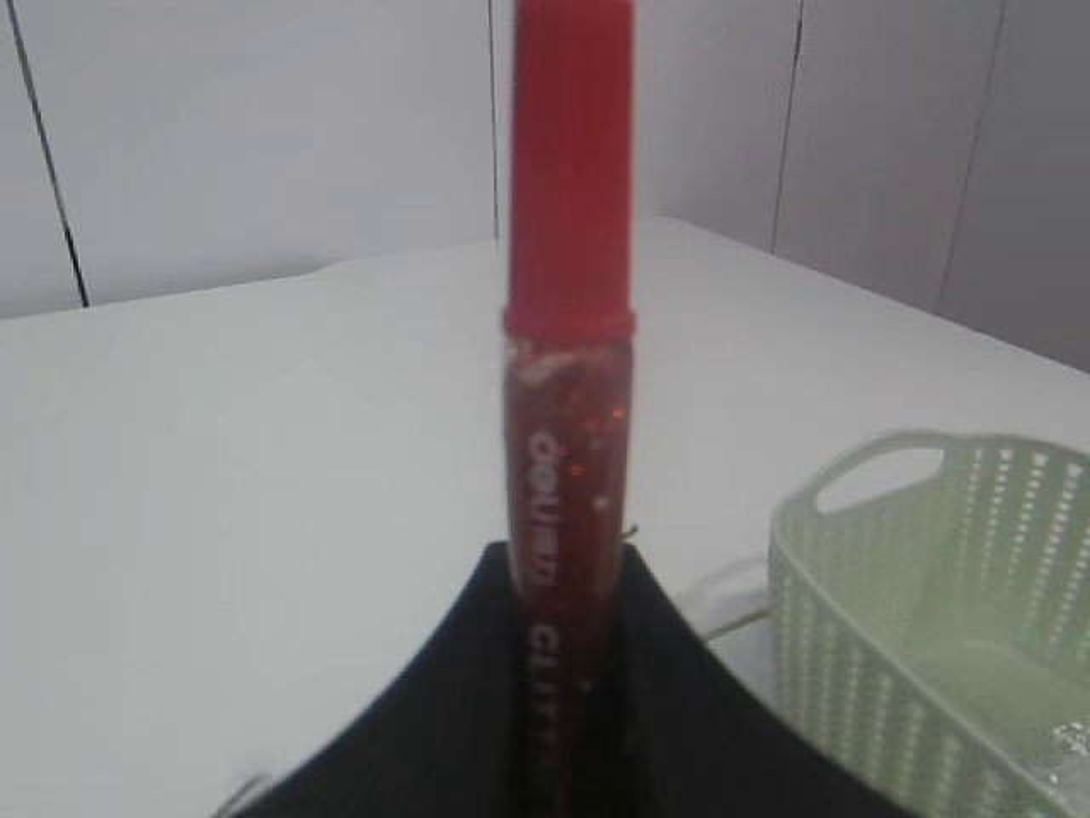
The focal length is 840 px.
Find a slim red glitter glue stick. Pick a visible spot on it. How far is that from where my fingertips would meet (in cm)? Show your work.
Where the fingertips would meet: at (560, 601), depth ≈ 12.0 cm
Slim red glitter glue stick: at (569, 322), depth ≈ 8.0 cm
Ahead = object depth - fingertip depth = 8.0 - 12.0 = -4.0 cm
Right of the fingertips ≈ 0.0 cm
Down from the fingertips ≈ -3.7 cm
Straight-line distance = √(ahead² + right² + down²) = √((-4.0)² + 0.0² + (-3.7)²) = 5.4 cm
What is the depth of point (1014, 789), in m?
0.198
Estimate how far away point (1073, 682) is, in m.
0.329
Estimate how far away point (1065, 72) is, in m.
1.046
